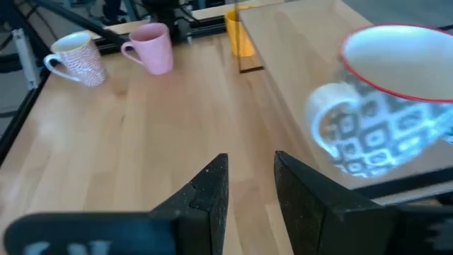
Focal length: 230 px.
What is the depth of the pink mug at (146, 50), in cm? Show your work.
Real size ≈ 11.0 cm
Edges: (143, 25), (149, 72)
Apparent size = sqrt((149 - 143)^2 + (72 - 25)^2) = 47 px
Depth = focal length * real size / apparent size = 230 * 11.0 / 47 = 53.8 cm
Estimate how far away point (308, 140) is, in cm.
23.5
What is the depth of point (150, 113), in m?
0.497
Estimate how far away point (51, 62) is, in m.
0.651
